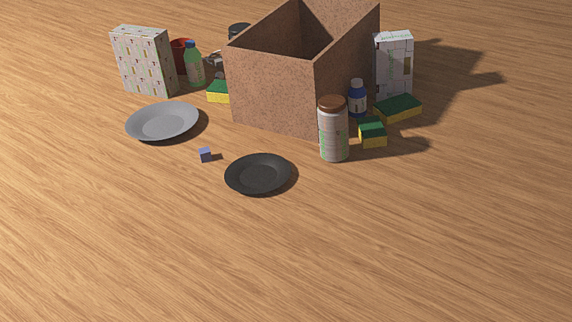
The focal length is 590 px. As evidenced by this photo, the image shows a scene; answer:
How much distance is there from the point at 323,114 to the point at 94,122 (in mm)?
705

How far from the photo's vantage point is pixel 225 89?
1.639m

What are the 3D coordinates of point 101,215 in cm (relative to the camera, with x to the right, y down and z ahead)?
(-41.1, 12.1, 130.3)

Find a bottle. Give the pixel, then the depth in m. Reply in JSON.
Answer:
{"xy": [357, 99], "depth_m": 1.497}

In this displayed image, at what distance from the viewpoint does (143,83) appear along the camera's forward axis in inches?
67.62

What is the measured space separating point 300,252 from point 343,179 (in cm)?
24.4

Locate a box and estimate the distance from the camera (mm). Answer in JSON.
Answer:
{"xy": [392, 63], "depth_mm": 1509}

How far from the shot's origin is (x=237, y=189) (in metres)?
1.312

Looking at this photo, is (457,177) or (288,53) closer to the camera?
(457,177)

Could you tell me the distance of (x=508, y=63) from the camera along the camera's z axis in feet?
5.550

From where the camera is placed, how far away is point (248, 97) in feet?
4.888

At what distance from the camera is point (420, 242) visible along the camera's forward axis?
1.144m

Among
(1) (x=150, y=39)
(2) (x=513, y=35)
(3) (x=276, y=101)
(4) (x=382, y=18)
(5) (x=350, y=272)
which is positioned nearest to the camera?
(5) (x=350, y=272)

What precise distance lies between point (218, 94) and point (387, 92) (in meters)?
0.467

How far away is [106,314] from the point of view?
1.071 meters

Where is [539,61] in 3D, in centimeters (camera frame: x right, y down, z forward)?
(73.1, -28.8, 168.7)

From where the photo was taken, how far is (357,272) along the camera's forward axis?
43.17 inches

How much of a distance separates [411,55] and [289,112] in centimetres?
35.0

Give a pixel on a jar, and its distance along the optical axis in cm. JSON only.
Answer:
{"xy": [333, 128], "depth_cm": 131.8}
